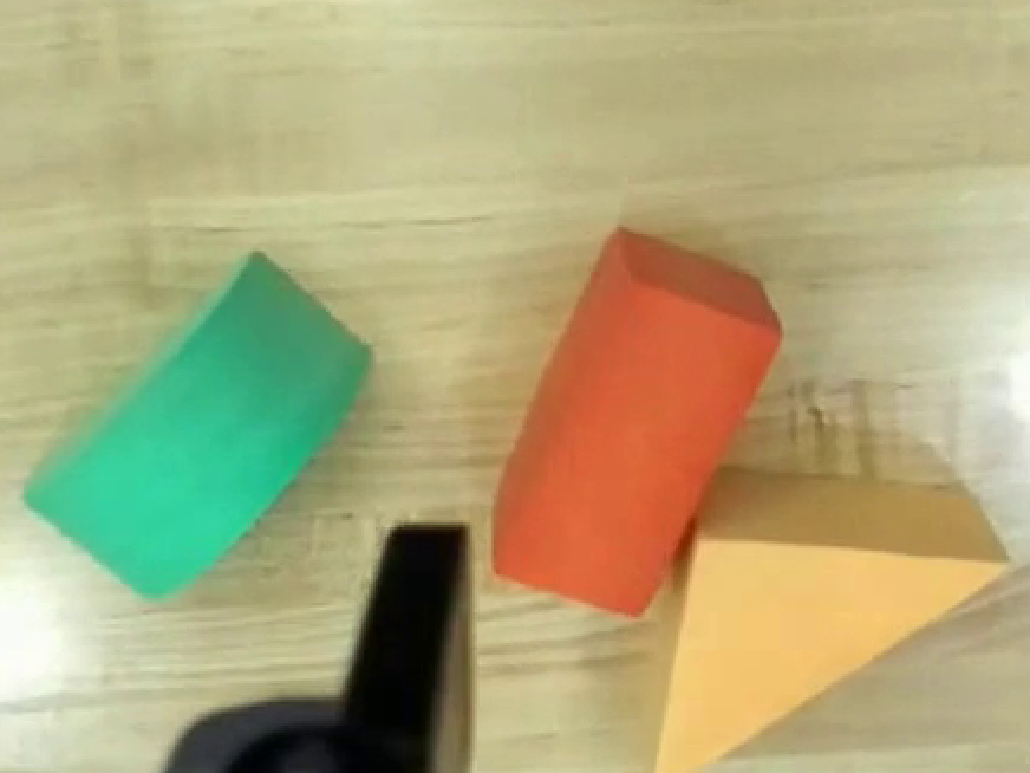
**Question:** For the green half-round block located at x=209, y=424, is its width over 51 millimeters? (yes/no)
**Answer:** no

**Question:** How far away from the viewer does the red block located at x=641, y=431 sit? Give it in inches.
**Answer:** Somewhere near 14.4 inches.

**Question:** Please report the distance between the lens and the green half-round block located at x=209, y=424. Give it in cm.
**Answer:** 36.1 centimeters, roughly.

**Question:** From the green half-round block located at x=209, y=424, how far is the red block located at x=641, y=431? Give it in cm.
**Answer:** It's about 9.0 centimeters.

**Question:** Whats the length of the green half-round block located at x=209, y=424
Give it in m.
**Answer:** I'd say 0.075 meters.

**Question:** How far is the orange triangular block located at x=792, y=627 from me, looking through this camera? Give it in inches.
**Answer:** Close to 15.4 inches.

